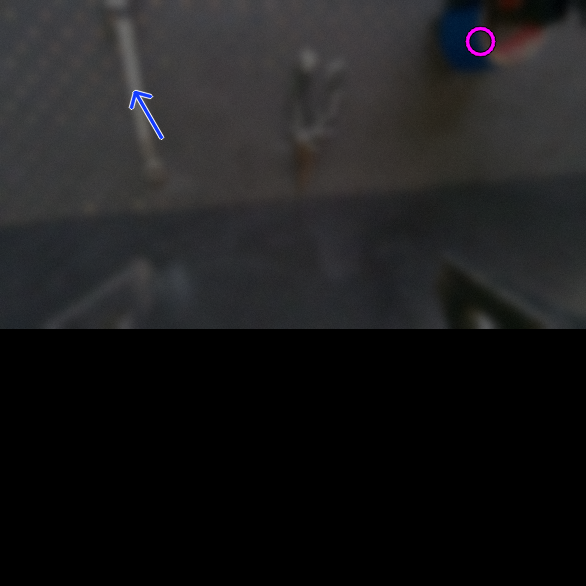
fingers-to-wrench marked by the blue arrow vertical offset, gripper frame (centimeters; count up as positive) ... 1.1
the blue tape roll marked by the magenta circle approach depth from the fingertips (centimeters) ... 25.5
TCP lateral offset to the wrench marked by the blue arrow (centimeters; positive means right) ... -15.9
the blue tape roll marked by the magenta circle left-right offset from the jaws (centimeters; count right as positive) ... 17.5
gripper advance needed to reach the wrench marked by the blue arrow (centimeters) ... 20.6
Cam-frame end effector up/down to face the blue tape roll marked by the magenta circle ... up
